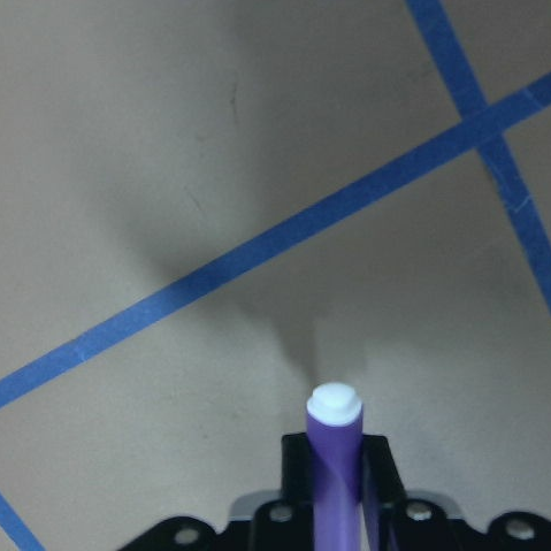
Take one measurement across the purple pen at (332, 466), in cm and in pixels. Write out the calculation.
Real size ≈ 1.2 cm
Opposite edges: (313, 466), (360, 466)
Size in the image = 360 − 313 = 47 px
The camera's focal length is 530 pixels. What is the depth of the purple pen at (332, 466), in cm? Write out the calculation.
Distance from the camera = focal length × real size ÷ size in the image = 530 × 1.2 ÷ 47 = 13.5 cm
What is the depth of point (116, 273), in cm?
19.9
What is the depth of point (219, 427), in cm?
21.5
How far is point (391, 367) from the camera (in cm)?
20.8
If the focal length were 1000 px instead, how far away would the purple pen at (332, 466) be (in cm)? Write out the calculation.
Distance from the camera = focal length × real size ÷ size in the image = 1000 × 1.2 ÷ 47 = 25.5 cm
